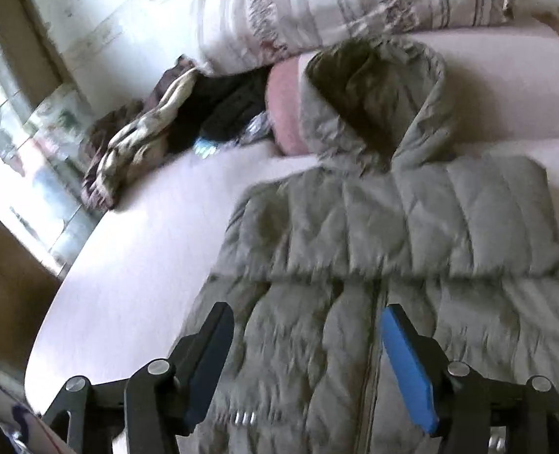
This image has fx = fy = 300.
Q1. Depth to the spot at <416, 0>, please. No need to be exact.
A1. ~0.42 m

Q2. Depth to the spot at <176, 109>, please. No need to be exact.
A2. ~0.79 m

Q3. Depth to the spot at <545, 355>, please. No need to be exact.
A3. ~0.18 m

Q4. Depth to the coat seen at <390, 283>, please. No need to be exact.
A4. ~0.33 m

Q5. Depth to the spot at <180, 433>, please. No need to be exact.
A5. ~0.06 m

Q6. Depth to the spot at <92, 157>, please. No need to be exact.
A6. ~0.92 m

